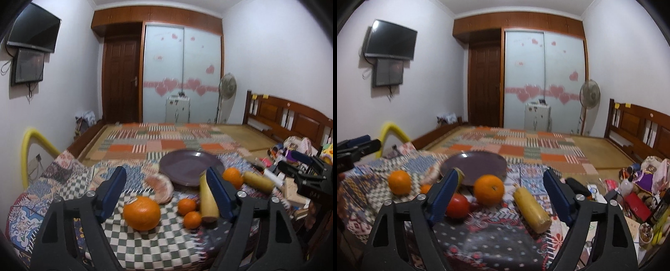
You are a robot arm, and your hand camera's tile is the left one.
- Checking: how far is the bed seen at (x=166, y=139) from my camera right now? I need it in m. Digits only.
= 1.063
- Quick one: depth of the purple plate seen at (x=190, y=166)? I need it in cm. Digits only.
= 38.2
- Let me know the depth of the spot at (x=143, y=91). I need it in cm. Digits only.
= 211.4
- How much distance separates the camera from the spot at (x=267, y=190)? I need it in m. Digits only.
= 0.233
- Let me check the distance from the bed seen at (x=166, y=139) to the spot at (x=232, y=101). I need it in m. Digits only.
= 1.569
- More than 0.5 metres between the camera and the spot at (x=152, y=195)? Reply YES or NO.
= NO
